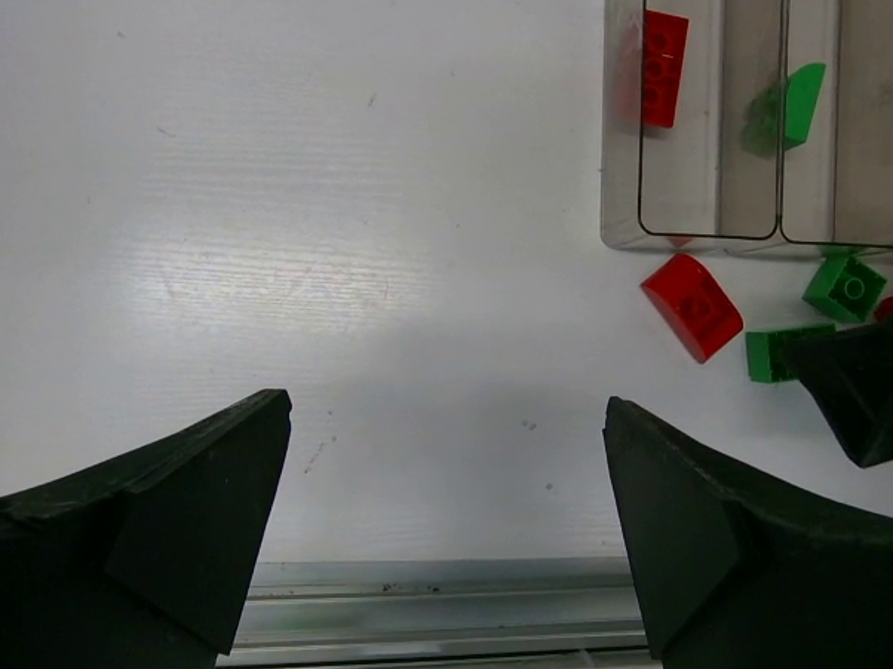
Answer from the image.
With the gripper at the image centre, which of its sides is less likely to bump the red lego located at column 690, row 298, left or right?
left
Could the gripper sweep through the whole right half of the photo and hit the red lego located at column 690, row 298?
yes
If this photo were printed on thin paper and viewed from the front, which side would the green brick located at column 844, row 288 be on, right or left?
right
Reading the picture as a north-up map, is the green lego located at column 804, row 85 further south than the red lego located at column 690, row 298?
no
